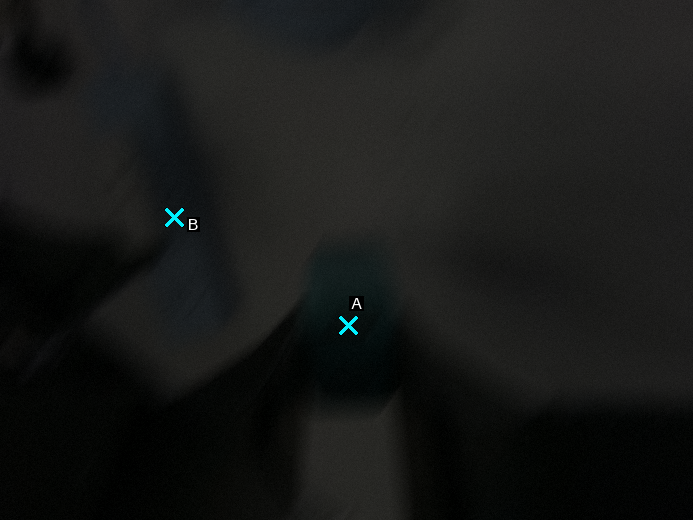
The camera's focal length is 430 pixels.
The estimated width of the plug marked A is 2.6 cm.
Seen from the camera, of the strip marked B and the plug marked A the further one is the strip.
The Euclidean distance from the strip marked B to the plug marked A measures 20.5 cm.
